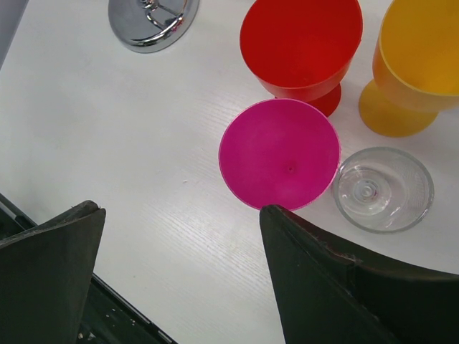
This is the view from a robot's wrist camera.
> If you spun the picture half a turn, which of the pink cup @ (280, 145) or the yellow goblet would sit higher in the frame?
The pink cup.
> With y growing downward, would a filter keeping objects whose y is greater than the y of the yellow goblet keep the pink cup @ (280, 145)?
Yes.
> Which side of the yellow goblet, right or left in the camera view, faces away from the pink cup @ (280, 145)?
Right.
> Told to pick the object farther left in the photo, which should the robot choose: the red cup @ (301, 34) or the yellow goblet?
The red cup.
